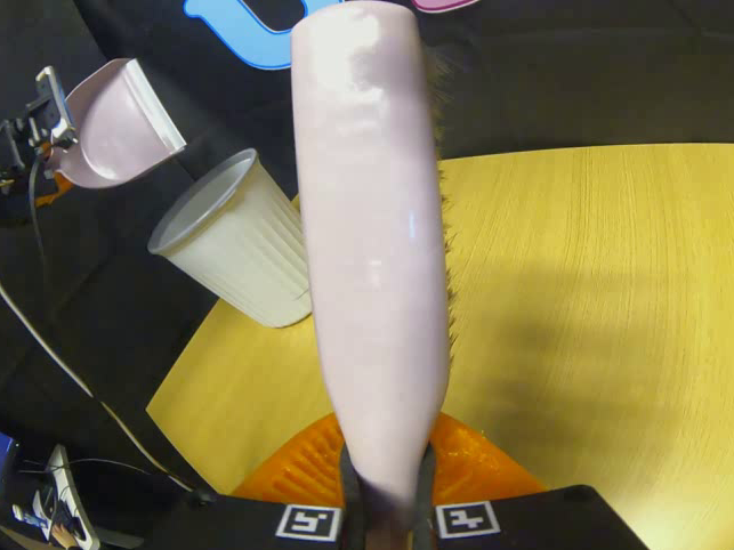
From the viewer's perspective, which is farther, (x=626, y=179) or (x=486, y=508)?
(x=626, y=179)

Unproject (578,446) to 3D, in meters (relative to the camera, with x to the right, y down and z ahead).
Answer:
(0.178, 0.170, 0.242)

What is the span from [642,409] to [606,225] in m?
0.250

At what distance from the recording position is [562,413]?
0.271 metres

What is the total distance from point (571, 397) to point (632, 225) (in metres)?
0.244

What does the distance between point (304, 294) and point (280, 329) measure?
80 millimetres

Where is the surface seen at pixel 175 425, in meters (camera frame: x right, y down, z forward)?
(-0.301, 0.272, 0.474)

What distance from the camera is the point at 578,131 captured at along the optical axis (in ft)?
1.498

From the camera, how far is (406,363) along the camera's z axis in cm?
8.9

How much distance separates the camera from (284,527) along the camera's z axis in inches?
2.43

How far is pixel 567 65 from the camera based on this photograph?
1.198ft

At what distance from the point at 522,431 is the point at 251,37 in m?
0.720

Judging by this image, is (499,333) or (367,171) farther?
(499,333)

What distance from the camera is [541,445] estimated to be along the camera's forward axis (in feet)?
0.854

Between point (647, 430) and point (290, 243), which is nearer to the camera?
point (647, 430)

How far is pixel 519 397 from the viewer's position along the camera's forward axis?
0.302 m

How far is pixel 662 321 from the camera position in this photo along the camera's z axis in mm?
267

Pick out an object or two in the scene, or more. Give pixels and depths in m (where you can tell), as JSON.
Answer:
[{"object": "bench", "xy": [645, 292], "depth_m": 0.294}, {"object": "broom", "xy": [372, 234], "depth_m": 0.083}, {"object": "dustpan", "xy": [115, 127]}, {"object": "bin", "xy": [242, 241], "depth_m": 0.407}]
